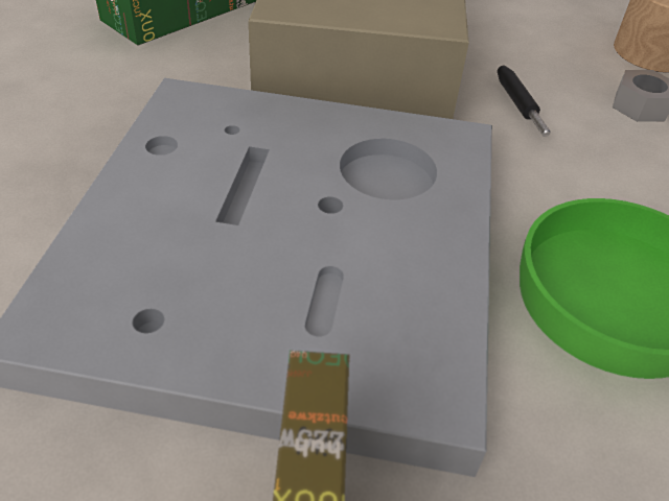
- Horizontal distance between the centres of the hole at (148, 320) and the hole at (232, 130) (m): 0.103
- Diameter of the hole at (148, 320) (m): 0.010
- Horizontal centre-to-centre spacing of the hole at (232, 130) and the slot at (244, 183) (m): 0.035
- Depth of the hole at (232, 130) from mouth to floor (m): 0.004
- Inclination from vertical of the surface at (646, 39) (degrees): 0
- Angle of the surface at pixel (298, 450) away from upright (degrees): 90
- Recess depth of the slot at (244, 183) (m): 0.008
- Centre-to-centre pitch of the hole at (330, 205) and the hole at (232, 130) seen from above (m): 0.061
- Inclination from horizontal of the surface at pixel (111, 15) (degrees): 90
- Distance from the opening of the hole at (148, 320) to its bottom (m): 0.007
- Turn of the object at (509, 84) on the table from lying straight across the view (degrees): 79
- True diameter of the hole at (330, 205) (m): 0.009
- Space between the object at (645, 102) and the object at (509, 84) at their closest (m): 0.043
